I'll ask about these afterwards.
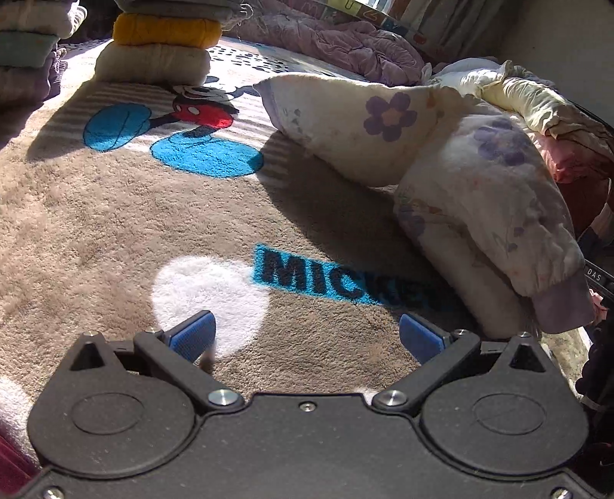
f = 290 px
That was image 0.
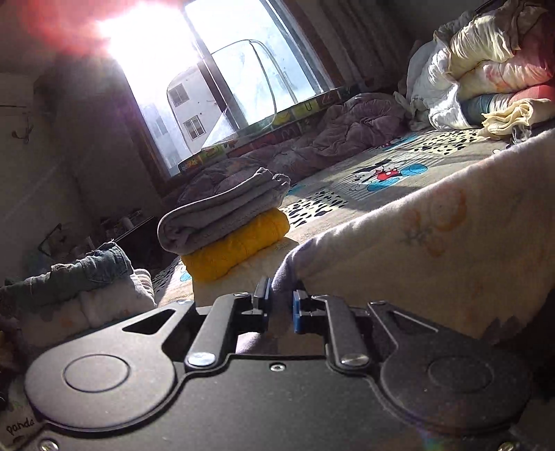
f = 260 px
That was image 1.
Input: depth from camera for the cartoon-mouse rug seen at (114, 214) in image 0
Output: 6.5 inches.
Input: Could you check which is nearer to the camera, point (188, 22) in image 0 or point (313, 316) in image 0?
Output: Point (313, 316) in image 0.
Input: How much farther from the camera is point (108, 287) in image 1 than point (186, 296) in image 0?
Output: 5.1 inches.
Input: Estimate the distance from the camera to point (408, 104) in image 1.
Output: 47.5 inches.
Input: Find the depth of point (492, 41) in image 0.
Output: 47.7 inches.
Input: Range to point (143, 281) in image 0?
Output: 5.7 inches.
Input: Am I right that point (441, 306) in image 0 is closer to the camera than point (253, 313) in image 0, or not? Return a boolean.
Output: False
